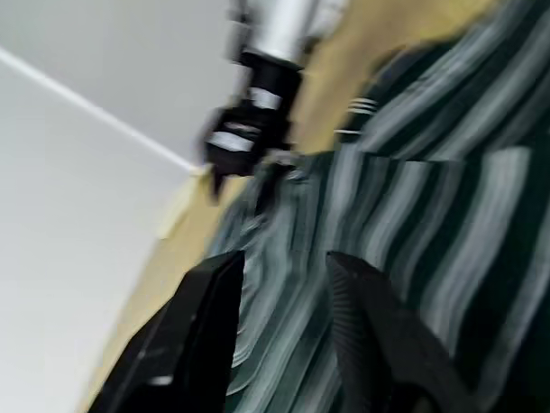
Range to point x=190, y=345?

It's 0.054 m away.

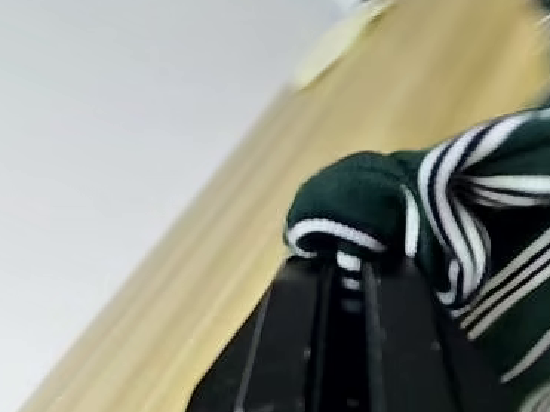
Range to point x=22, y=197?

It's 0.694 m away.

